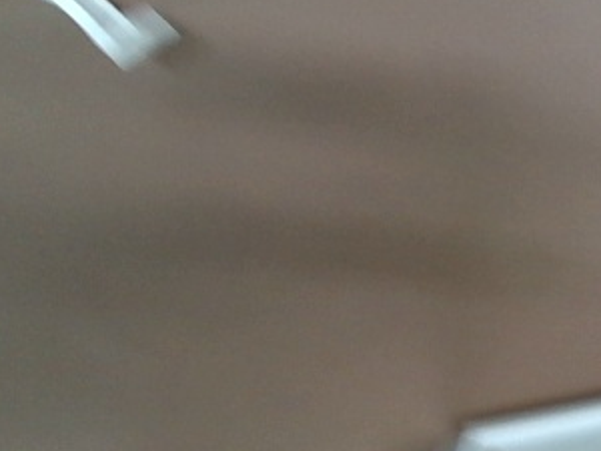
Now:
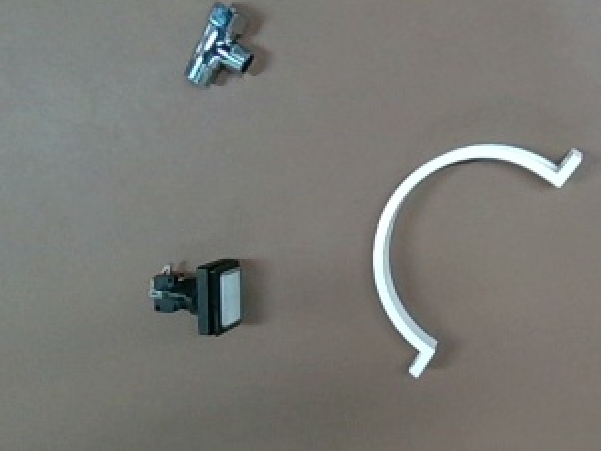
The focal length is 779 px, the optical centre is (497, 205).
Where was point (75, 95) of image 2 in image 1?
out of view
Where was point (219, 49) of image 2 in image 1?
out of view
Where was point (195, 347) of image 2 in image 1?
out of view
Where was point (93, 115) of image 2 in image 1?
out of view
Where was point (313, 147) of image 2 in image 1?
out of view
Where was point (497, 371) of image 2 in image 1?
[5, 265]
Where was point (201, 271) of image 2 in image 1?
out of view
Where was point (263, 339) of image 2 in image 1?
out of view
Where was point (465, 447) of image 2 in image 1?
out of view
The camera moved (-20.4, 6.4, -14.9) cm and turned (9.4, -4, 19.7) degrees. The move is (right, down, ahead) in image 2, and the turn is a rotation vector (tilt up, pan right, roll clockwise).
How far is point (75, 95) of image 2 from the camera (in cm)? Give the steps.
Same point in image 1: out of view, so can't triangulate
Depth ≈ 55.3 cm
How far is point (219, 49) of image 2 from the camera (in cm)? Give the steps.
Same point in image 1: out of view, so can't triangulate
Depth ≈ 53.2 cm
